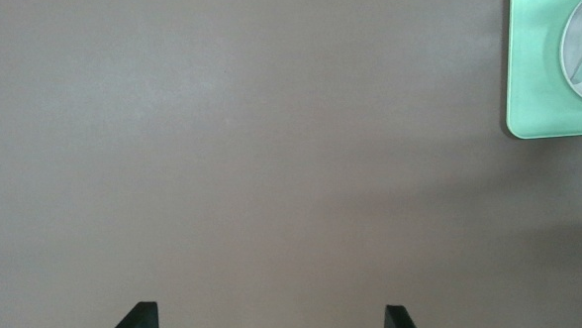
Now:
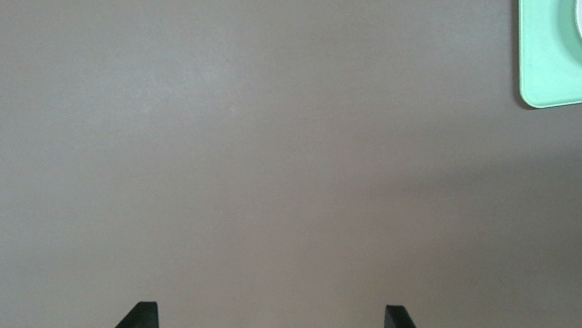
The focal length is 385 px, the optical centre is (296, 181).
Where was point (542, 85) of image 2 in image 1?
[527, 118]
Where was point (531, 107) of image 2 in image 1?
[516, 137]
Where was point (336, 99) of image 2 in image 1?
[330, 117]
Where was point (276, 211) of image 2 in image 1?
[264, 225]
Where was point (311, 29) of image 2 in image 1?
[310, 47]
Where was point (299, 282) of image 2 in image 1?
[283, 298]
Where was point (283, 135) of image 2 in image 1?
[276, 149]
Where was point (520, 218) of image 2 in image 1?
[500, 243]
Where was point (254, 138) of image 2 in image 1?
[247, 151]
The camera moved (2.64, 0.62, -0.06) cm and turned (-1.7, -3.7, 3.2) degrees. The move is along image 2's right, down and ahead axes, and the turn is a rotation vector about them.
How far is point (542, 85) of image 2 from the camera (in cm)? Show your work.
Match in image 1: (527, 118)
Lens distortion: small
With the camera's turn undone = (527, 118) rotated by (1.7, 3.7, -3.2) degrees = (559, 89)
Shift in x = 559 - 542 = 17 px
Pixels from centre = 559 - 296 = 263 px
Depth = (focal length * move right - pixels from centre * move ahead) / shift = (385 * 2.64 - 263 * (-0.06)) / 17 = (1016.4 - (-15.78)) / 17 = 1032.18 / 17 = 60.7 cm
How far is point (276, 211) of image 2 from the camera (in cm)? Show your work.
Match in image 1: (264, 225)
Lens distortion: small
With the camera's turn undone = (264, 225) rotated by (1.7, 3.7, -3.2) degrees = (291, 214)
Shift in x = 291 - 276 = 15 px
Pixels from centre = 291 - 296 = -5 px
Depth = (focal length * move right - pixels from centre * move ahead) / shift = (385 * 2.64 - (-5) * (-0.06)) / 15 = (1016.4 - 0.3) / 15 = 1016.1 / 15 = 67.7 cm
